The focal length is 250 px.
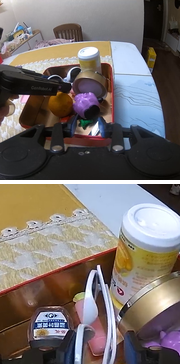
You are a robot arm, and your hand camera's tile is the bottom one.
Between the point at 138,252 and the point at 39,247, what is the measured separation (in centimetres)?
17.4

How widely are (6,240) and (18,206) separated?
0.266ft

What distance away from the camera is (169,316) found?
0.17 m

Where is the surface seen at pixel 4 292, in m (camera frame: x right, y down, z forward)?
(-0.065, 0.014, 0.180)

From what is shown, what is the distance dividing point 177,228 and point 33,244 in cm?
19.7

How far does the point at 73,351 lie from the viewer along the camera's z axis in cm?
12.2

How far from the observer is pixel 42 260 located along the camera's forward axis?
293mm

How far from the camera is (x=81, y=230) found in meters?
0.33

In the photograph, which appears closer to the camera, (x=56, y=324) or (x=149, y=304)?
(x=149, y=304)

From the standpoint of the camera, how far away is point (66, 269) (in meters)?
0.20

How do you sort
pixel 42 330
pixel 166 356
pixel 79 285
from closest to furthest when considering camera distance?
1. pixel 166 356
2. pixel 42 330
3. pixel 79 285

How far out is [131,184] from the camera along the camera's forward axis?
44.3cm

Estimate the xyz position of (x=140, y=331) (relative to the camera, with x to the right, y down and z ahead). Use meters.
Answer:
(0.035, 0.041, 0.171)

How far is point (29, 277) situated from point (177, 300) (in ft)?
0.56

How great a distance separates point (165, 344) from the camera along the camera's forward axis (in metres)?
0.17

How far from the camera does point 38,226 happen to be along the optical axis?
0.33 metres

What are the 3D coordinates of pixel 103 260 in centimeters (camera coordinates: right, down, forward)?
(1.2, -1.2, 21.8)

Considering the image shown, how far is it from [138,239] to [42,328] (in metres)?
0.11

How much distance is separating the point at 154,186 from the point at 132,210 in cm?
203.2

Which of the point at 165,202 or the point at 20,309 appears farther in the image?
the point at 165,202

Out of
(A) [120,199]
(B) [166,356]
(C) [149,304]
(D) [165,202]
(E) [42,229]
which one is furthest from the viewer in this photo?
(D) [165,202]

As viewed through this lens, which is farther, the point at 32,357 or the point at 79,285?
the point at 79,285

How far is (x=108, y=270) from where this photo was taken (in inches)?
9.05
